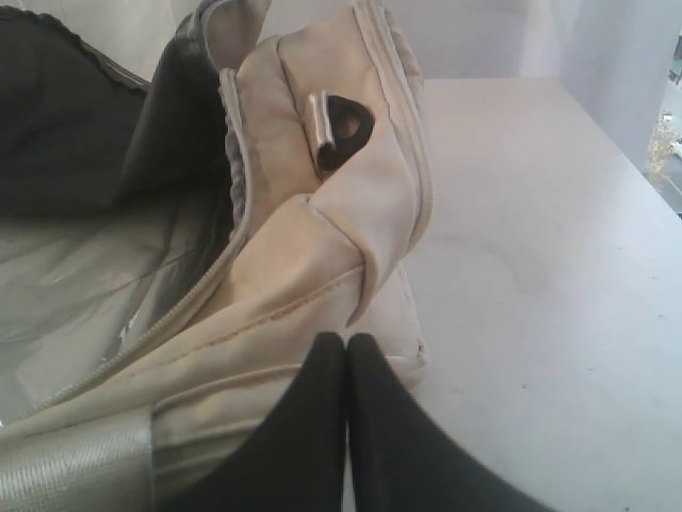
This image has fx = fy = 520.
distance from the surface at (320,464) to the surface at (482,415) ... 23.6 cm
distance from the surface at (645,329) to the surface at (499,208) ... 15.1 cm
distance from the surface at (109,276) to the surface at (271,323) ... 17.9 cm
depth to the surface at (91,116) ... 43.9 cm
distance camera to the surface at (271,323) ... 15.9 cm
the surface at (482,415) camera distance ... 28.1 cm
